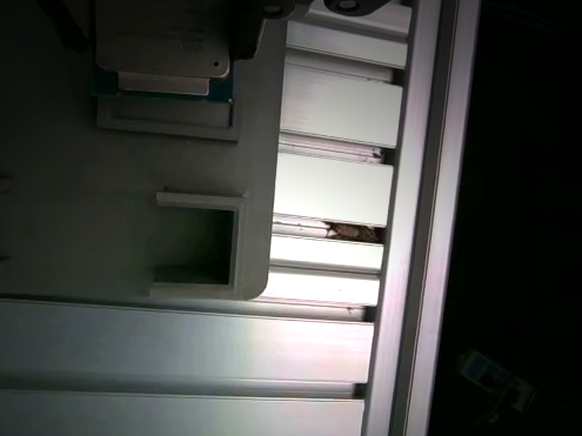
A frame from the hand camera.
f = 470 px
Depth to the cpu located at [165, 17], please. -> Its depth is about 12 centimeters.
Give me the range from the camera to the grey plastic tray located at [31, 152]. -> It's 19 centimeters away.
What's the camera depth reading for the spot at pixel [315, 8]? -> 21 centimeters or so.
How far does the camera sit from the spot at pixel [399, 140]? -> Around 22 centimeters.
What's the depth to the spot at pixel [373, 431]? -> It's roughly 22 centimeters from the lens.
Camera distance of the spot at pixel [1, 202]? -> About 19 centimeters.
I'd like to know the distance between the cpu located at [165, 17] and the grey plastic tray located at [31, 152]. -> My estimate is 10 centimeters.
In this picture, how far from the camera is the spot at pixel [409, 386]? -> Approximately 22 centimeters.
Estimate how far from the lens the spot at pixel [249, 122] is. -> Somewhere near 20 centimeters.
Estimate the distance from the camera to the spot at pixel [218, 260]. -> Somewhere near 20 centimeters.
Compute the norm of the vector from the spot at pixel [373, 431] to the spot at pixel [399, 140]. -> Best guess: 14 centimeters.
